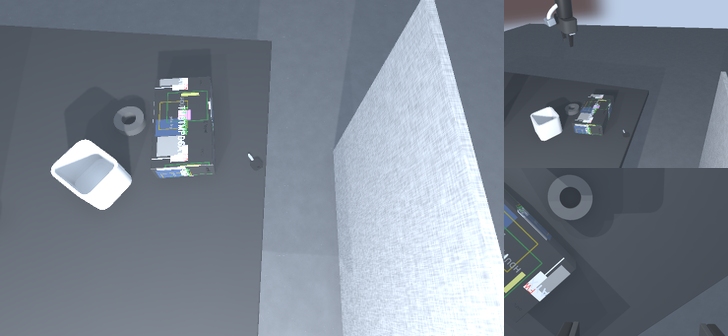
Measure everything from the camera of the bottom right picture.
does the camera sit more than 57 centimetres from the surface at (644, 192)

No

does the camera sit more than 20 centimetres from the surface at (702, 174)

Yes

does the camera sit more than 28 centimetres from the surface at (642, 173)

Yes

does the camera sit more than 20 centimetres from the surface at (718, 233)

Yes

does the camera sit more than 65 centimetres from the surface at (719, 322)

Yes

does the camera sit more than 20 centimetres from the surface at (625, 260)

Yes

